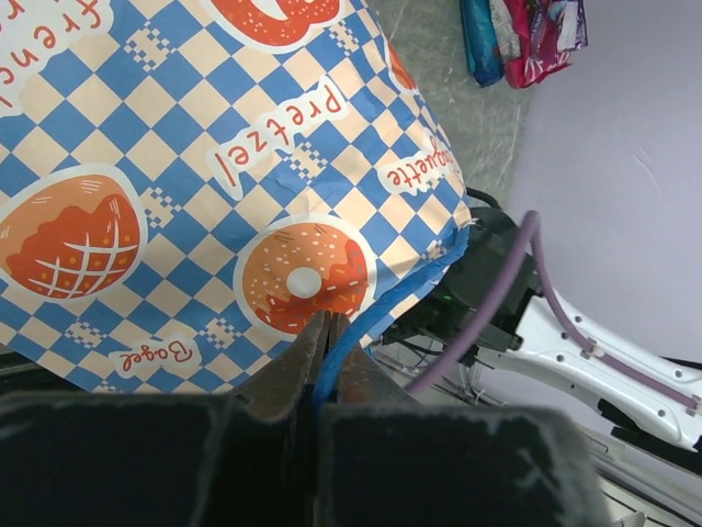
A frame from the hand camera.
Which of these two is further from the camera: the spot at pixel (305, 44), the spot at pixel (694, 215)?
the spot at pixel (694, 215)
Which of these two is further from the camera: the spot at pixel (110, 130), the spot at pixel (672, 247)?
the spot at pixel (672, 247)
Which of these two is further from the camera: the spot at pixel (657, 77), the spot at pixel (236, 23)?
the spot at pixel (657, 77)
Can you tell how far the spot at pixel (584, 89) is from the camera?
That's 77.7 centimetres.
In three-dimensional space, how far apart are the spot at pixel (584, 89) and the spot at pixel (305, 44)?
Close to 79.9 centimetres.
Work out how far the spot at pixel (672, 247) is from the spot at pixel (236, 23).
I get 79.7 centimetres.
